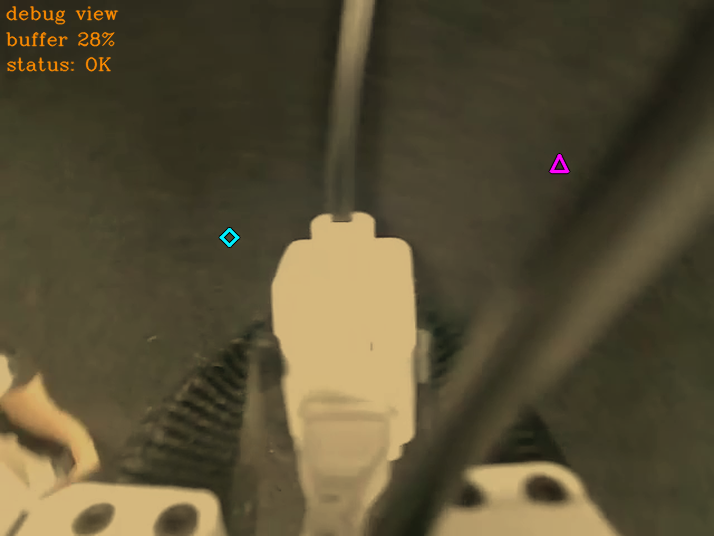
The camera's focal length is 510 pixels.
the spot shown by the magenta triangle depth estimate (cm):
10
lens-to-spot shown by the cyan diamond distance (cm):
13
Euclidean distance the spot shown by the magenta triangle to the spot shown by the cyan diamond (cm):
8
